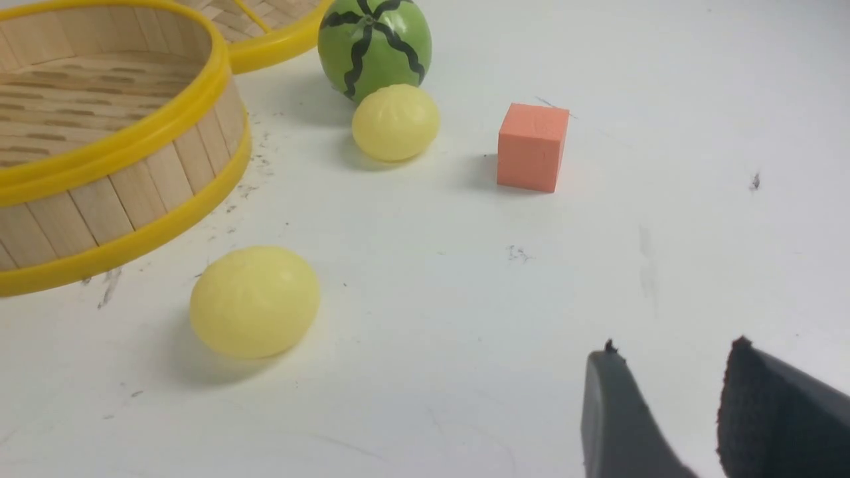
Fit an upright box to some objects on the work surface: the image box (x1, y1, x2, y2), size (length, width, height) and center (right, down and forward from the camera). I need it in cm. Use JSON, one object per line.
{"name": "yellow round object", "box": [189, 246, 320, 358], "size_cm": [5.2, 3.7, 3.9], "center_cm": [-7.2, 3.2, 26.5]}

